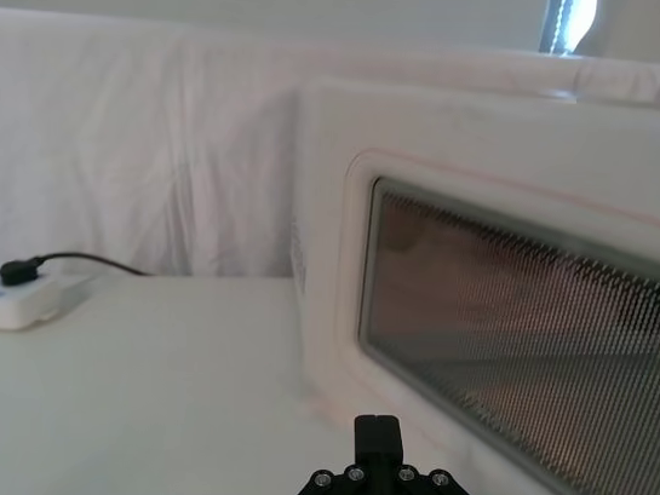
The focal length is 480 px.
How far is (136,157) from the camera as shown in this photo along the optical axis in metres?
0.626

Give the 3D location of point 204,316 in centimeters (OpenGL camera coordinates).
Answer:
(-13.5, -7.4, -51.9)

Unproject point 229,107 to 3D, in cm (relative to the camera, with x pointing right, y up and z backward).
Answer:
(-12.7, 17.8, -61.8)

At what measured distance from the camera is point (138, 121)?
2.009ft

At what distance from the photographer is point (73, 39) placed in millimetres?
580

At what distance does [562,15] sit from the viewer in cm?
84.8

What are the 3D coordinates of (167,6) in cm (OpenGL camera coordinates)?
(-25.6, 38.1, -77.1)

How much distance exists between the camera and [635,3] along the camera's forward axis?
2.706ft

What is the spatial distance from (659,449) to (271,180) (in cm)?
54.1

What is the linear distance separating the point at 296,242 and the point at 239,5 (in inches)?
17.82

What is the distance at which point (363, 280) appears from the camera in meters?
0.330

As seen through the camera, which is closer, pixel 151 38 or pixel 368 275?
pixel 368 275

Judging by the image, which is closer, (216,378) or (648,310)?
(648,310)

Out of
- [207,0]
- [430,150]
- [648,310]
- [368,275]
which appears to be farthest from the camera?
[207,0]

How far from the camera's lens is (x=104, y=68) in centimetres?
59.1

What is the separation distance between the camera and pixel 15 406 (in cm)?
36.7

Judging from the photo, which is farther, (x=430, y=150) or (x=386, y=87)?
(x=386, y=87)

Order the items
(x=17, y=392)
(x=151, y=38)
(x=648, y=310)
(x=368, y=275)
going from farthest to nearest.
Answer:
1. (x=151, y=38)
2. (x=17, y=392)
3. (x=368, y=275)
4. (x=648, y=310)

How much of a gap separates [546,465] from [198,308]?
1.314 ft

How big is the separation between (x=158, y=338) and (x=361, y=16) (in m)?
0.647

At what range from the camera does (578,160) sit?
0.620ft

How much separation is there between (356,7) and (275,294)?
21.37 inches

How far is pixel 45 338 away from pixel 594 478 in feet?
1.522
